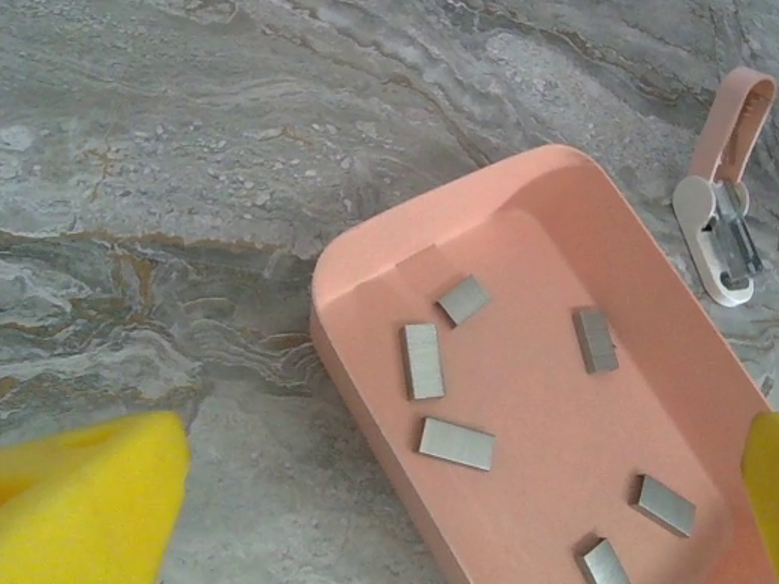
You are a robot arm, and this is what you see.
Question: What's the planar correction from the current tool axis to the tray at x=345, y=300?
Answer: left: 1.7 inches, then down: 1.8 inches

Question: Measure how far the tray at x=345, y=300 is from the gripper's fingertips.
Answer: 5.1 inches

